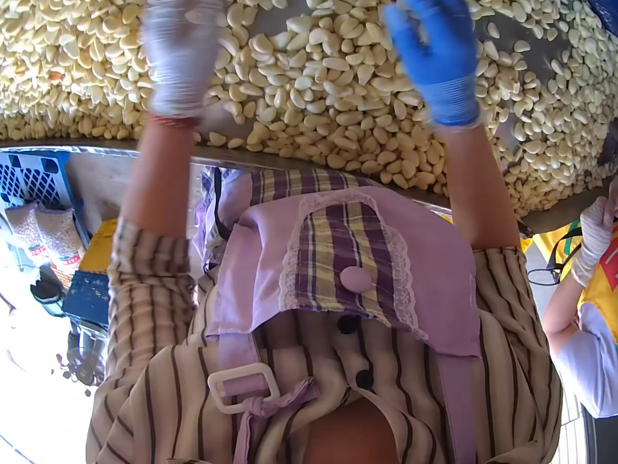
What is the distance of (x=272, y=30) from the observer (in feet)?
0.895

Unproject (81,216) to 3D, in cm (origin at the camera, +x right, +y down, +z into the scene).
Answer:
(-205.5, -15.8, 180.7)

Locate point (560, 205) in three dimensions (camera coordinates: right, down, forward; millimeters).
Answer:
(587, -68, 425)

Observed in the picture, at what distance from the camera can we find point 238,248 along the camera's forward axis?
21.0 cm

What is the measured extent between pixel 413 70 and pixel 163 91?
0.218 metres

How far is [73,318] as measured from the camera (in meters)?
1.428

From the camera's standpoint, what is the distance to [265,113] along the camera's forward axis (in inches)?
13.65

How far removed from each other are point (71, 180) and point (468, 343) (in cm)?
234.4

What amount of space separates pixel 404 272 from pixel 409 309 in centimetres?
2.9

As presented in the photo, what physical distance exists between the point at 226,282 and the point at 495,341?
7.89 inches

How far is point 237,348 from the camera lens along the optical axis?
14.2cm

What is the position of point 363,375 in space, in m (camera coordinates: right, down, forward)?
(0.033, 0.085, 0.143)

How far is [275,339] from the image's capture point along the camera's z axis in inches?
6.37

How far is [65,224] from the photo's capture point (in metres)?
1.572

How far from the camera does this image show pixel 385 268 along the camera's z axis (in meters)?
0.182

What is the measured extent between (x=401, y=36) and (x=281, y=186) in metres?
0.210

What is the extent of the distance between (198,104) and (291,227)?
13.7 centimetres

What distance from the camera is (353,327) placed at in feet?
0.545
